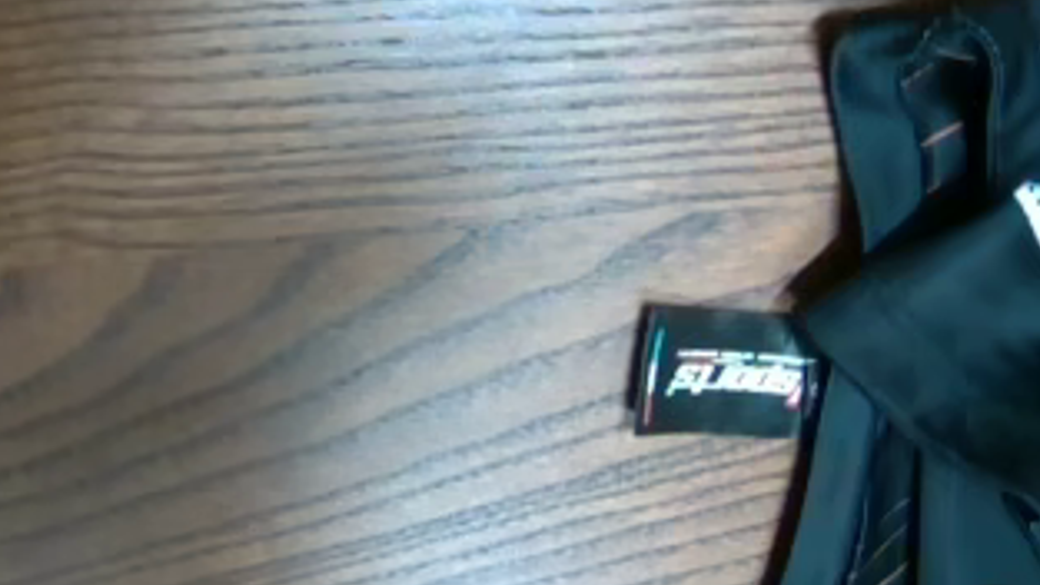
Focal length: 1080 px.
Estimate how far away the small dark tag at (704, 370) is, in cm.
25.8
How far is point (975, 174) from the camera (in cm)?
23.6
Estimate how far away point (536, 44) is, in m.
0.223
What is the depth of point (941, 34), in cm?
22.9
